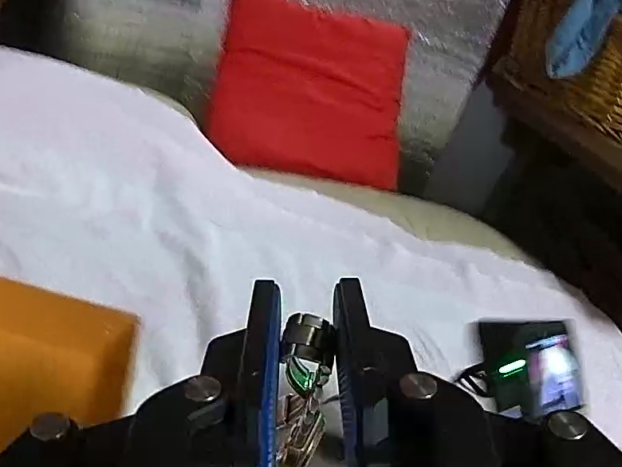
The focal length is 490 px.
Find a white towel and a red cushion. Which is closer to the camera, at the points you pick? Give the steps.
White towel: at (140, 194), depth ~ 58.2 cm
Red cushion: at (316, 81), depth ~ 95.6 cm
Depths: 58.2 < 95.6
Closer to the camera: white towel
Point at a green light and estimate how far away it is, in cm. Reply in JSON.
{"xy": [510, 369], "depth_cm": 19.9}
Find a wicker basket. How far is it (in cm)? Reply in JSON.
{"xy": [612, 81], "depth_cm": 73.0}
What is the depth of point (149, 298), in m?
0.43
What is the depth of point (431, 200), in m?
1.29
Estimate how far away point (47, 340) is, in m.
0.32
